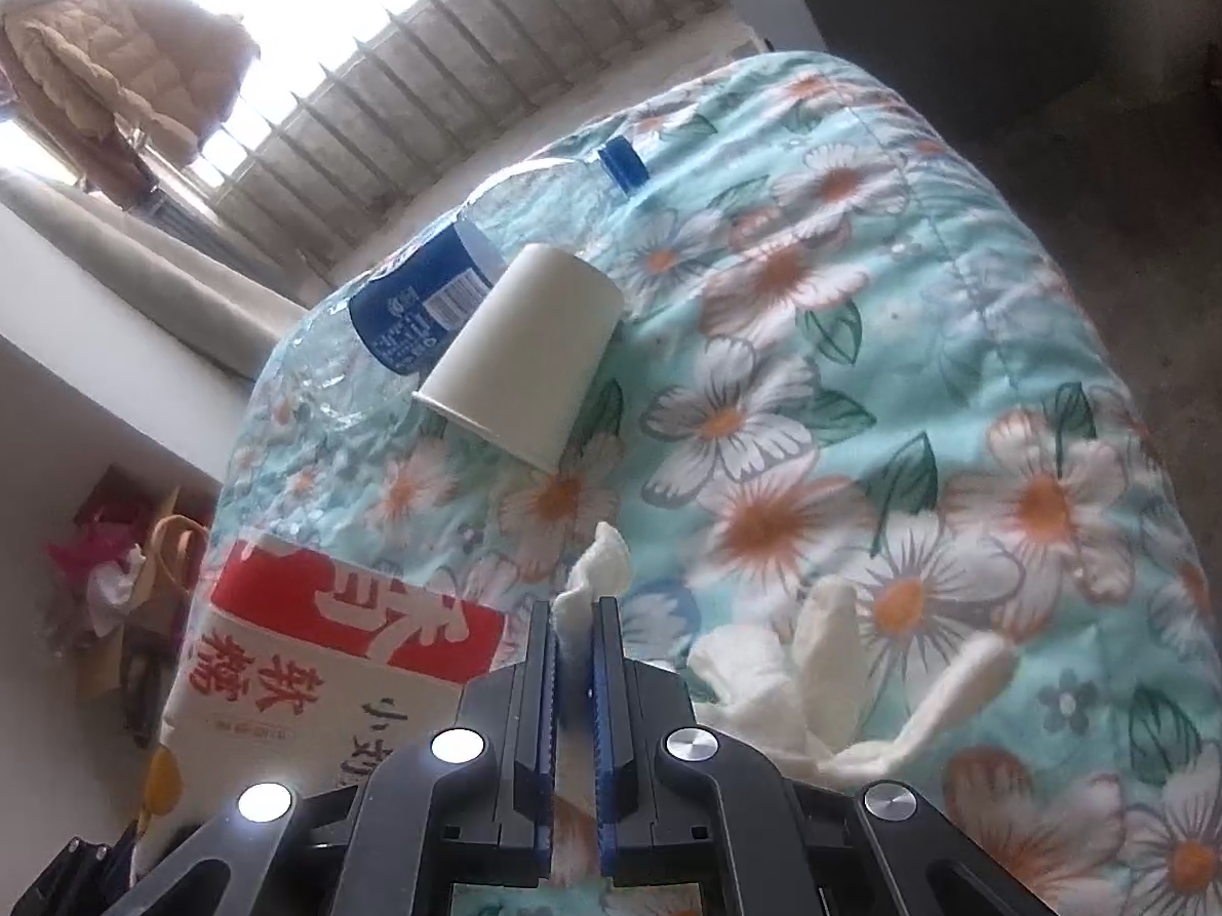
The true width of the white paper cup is 5.6 centimeters.
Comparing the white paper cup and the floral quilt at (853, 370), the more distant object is the white paper cup.
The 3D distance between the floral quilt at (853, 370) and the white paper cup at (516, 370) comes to 12.4 centimeters.
